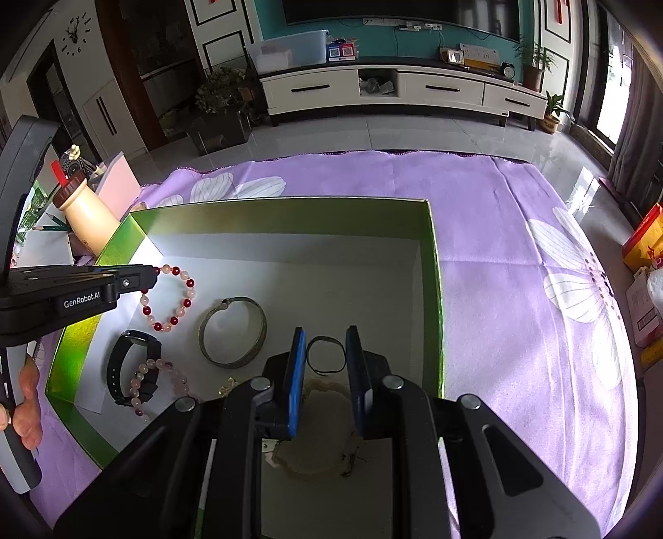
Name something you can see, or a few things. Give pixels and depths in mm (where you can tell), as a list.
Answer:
- metal bangle [232,332]
- green box [433,256]: 122 mm
- round-beaded bracelet [170,296]

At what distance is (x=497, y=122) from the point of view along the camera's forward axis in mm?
1311

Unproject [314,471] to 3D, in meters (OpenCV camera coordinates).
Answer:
(-0.008, 0.119, 0.117)

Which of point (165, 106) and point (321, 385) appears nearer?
point (321, 385)

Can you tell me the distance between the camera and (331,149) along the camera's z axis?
1234 mm

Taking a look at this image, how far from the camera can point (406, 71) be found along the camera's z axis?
1.14m

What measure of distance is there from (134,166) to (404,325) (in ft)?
9.00

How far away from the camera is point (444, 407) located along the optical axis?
6.7 cm

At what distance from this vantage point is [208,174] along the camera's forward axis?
1.180ft

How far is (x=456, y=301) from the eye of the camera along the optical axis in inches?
7.19

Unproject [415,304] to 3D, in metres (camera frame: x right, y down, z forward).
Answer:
(0.063, 0.024, 0.174)

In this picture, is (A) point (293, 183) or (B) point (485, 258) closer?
(B) point (485, 258)

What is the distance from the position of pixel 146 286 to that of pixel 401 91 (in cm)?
168.2

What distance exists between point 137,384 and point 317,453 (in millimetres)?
144

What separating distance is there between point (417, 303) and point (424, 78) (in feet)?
5.39

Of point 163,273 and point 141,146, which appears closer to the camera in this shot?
point 163,273

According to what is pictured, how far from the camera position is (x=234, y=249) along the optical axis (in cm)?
22.1

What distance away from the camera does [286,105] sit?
1387 mm
